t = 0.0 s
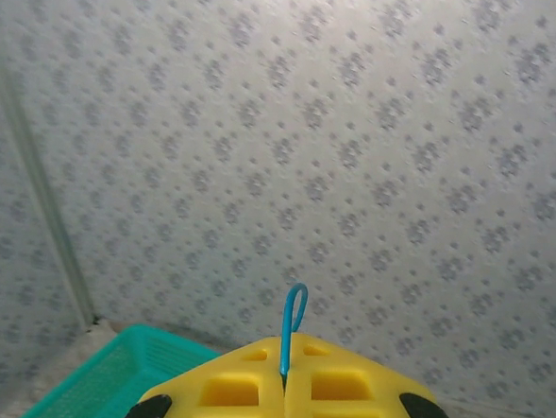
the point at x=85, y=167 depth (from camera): 81.4cm.
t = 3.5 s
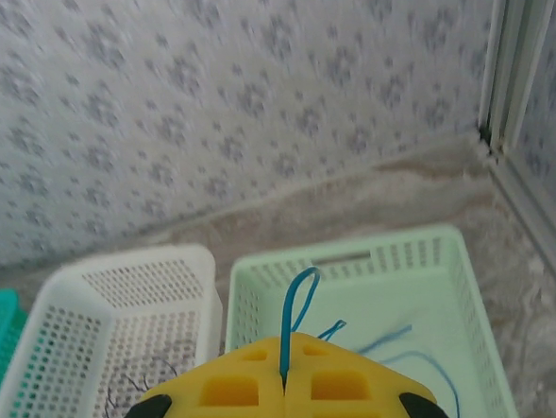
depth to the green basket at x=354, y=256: 42.2cm.
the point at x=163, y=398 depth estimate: 6.3cm.
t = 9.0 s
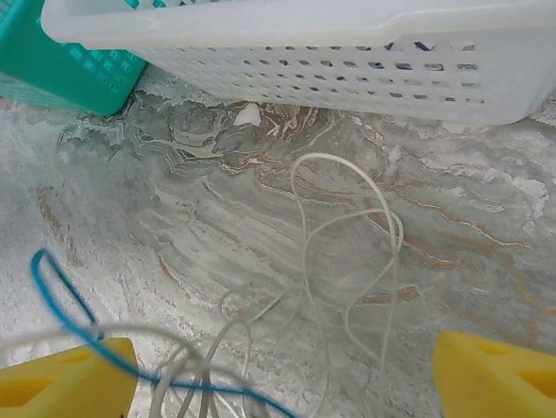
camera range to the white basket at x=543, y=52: 10.2cm.
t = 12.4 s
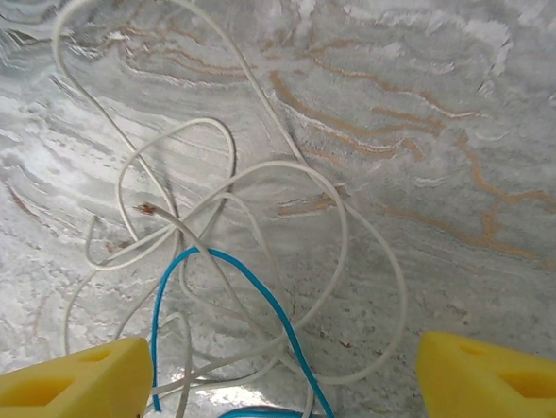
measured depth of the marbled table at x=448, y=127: 11.1cm.
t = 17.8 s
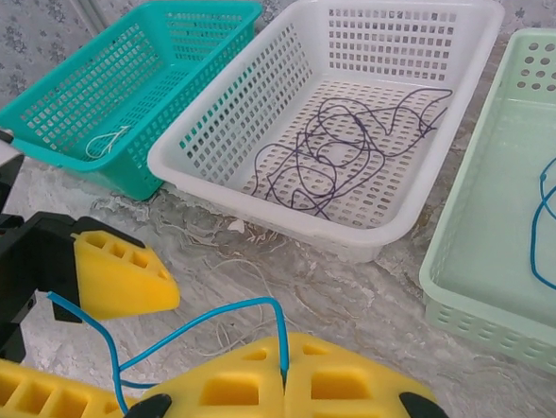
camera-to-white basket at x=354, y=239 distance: 25.4cm.
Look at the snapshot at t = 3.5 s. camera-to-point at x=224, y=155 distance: 53.7cm.
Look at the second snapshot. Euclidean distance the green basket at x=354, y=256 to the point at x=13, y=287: 64.1cm.
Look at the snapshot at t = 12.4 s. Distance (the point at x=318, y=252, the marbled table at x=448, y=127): 5.5cm.
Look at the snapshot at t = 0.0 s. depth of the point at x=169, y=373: 80.1cm.
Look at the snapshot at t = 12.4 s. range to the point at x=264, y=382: 12.0cm.
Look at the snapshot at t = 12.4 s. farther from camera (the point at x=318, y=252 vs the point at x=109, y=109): The point at x=109, y=109.
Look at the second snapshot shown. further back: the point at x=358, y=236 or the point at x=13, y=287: The point at x=13, y=287.
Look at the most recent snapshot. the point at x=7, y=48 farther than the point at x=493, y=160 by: 30.9cm.
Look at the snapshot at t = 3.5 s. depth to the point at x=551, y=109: 42.6cm.
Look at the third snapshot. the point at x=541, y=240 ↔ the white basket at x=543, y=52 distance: 7.5cm.
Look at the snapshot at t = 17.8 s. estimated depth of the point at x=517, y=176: 37.3cm.
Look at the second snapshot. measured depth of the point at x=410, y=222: 48.2cm.
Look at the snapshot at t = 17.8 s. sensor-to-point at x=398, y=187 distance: 39.4cm.
